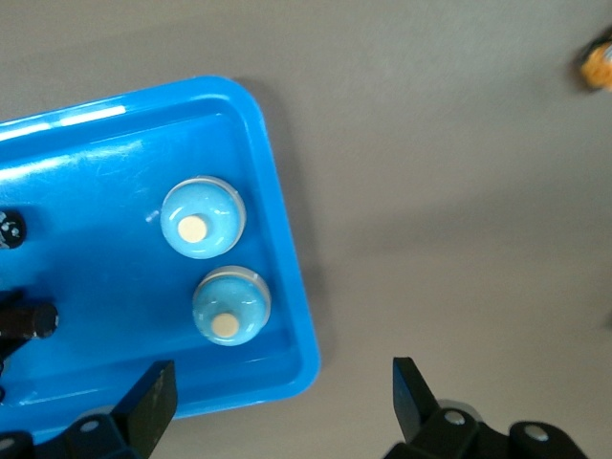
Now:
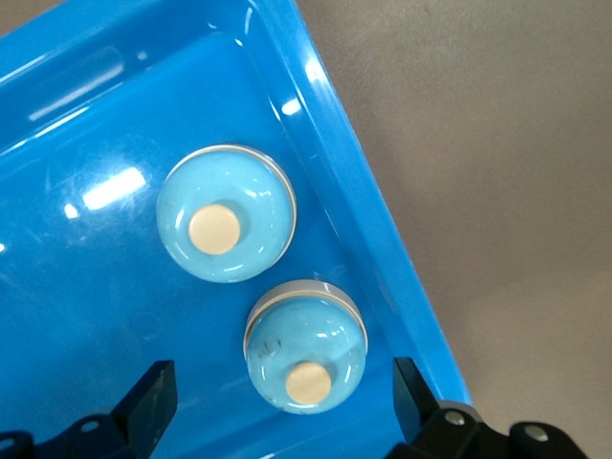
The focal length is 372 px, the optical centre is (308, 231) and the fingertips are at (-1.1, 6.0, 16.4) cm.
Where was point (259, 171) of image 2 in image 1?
[225, 200]
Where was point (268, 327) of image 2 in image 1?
[210, 289]
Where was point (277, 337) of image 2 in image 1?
[214, 296]
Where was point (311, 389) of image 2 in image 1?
[225, 329]
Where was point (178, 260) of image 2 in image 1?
[167, 239]
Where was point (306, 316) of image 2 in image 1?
[234, 288]
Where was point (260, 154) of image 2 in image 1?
[229, 188]
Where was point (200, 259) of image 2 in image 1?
[180, 242]
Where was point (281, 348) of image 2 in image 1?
[214, 303]
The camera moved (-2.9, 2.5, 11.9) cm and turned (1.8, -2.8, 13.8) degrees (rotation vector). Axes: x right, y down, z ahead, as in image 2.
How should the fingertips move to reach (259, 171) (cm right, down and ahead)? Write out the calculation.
In image 1: (225, 200)
Lens distortion: small
Without the rotation = (225, 200) rotated by (-1.8, 2.8, -13.8) degrees = (240, 230)
Disparity in y = 230 - 171 = 59 px
Pixels from centre = 230 - 231 = -1 px
Depth = (focal length × move down - pixels from centre × move ahead) / disparity = (372 × 2.5 - (-1) × 11.9) / 59 = (930 - (-11.9)) / 59 = 941.9 / 59 = 16.0 cm
Right of the camera = (x - centre x) × depth / focal length = (259 - 308) × 16.0 / 372 = -2.1 cm
Down from the camera = (y - centre y) × depth / focal length = (171 - 231) × 16.0 / 372 = -2.6 cm
Offset = (right, down, depth) - fingertips = (-2.1, -2.6, 16.0) - (-1.1, 6.0, 16.4) = (-1.0, -8.6, -0.4) cm
Between the fingers? no
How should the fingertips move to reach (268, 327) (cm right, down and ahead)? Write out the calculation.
In image 1: (210, 289)
Lens distortion: small, but the parallax is too slight for a reliable depth
Depth by eye ≈ 17.1 cm
Right of the camera = (x - centre x) × depth / focal length = (268 - 308) × 17.1 / 372 = -1.8 cm
Down from the camera = (y - centre y) × depth / focal length = (327 - 231) × 17.1 / 372 = 4.4 cm
Offset = (right, down, depth) - fingertips = (-1.8, 4.4, 17.1) - (-1.1, 6.0, 16.4) = (-0.7, -1.6, 0.7) cm
Between the fingers? maybe
